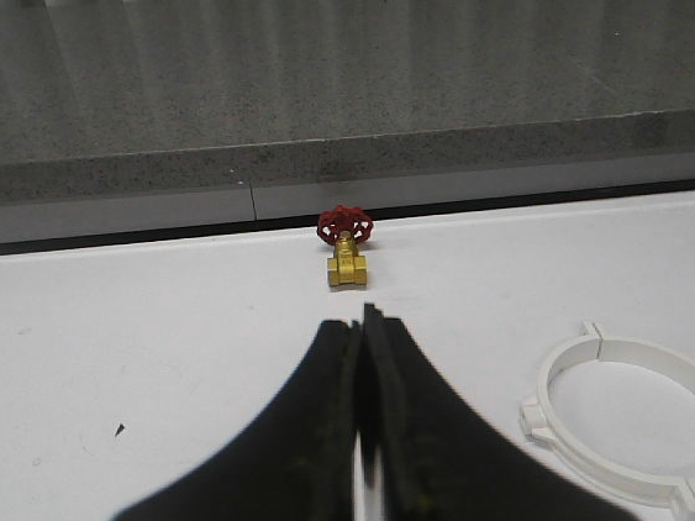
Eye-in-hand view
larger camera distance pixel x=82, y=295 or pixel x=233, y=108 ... Pixel x=233, y=108
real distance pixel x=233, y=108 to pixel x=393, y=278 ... 0.25 meters
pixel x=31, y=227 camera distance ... 0.60 meters
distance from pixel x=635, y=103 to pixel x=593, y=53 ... 0.16 meters
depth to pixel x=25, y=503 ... 0.38 meters
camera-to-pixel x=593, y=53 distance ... 0.70 meters
